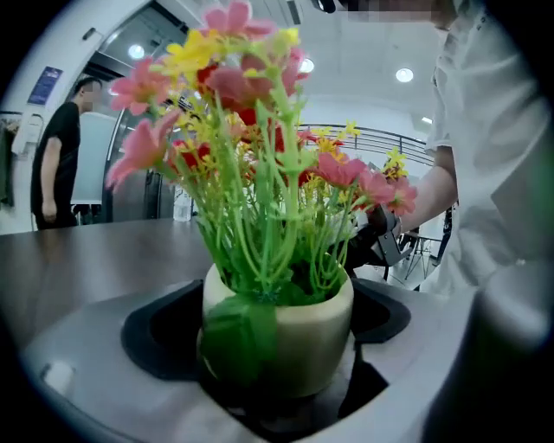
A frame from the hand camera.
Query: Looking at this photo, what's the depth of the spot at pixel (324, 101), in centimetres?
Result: ~360.2 cm
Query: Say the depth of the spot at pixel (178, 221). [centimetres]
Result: ~46.4 cm
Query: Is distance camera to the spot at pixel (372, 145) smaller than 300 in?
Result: yes
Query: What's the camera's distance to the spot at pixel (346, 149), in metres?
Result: ~3.533 m
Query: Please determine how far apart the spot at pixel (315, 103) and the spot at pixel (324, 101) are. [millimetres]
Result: ~323 mm
